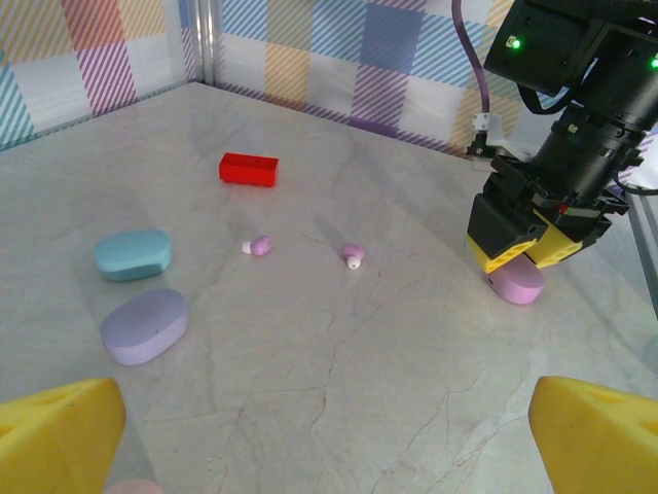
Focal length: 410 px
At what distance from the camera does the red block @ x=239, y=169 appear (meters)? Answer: 0.452 m.
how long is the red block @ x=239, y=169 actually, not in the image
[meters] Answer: 0.065 m.
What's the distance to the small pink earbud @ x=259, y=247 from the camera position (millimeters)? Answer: 366 mm.
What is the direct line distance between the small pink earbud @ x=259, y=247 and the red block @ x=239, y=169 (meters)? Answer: 0.128 m.
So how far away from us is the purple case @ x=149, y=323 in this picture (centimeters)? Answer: 27.0 cm.
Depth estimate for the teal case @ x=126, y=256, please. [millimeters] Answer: 320 mm.
